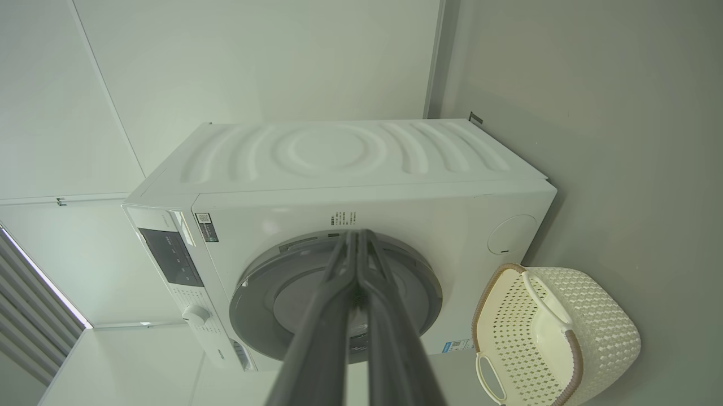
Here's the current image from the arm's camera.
Along the viewing direction, how far away is the spot at (667,320), in centimetres? Roughly is fine.
=> Estimated at 33 cm.
In this picture, how far from the camera is the spot at (403,24), in centimetres? Roughly is fine.
=> 88 cm.
I want to know how far the spot at (605,305) is from the camera. (Unit: centimetres) Roughly is fine.
=> Close to 39 cm.
Hey, which is nearer the camera, the spot at (463,280) or the spot at (384,100)?
=> The spot at (463,280), by the look of it.
distance from camera to the spot at (338,83), in centimetres? Roughly is fine.
=> 93 cm or so.
From where this photo was taken, how far away is the spot at (395,26), in centimetres? Roughly is fine.
=> 88 cm or so.
how far is the spot at (667,320) from the spot at (395,26) in real life
(Unit: centimetres) Roughly is fine.
=> They're about 94 cm apart.
how far between the spot at (338,83) and the spot at (605,305)
(Unit: centimetres) Roughly is fine.
=> 88 cm
